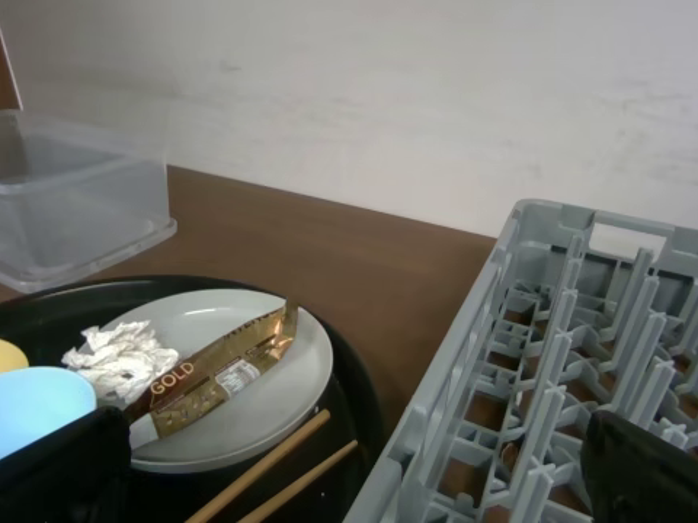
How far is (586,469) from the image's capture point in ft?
0.306

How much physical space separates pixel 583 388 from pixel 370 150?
416 mm

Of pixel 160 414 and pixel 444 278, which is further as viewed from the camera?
pixel 444 278

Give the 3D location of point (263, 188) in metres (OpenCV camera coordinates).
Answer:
(-0.134, -0.116, 0.747)

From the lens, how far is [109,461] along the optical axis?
8.8 cm

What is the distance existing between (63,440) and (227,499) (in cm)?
21.3

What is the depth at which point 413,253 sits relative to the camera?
571 mm

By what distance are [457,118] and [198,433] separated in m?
0.466

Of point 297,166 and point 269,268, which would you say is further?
point 297,166

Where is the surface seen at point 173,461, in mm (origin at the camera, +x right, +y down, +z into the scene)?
(-105, 120, 282)

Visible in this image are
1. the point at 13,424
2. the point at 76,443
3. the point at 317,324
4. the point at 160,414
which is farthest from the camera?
the point at 317,324

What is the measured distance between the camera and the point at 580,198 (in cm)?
56.0

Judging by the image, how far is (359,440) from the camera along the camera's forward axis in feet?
1.010

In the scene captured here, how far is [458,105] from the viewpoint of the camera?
1.901 feet

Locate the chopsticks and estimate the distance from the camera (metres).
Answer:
(271, 458), 0.289 metres

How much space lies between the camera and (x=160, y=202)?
1.831 ft

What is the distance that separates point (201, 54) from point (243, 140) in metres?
0.138

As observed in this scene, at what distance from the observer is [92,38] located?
2.586ft
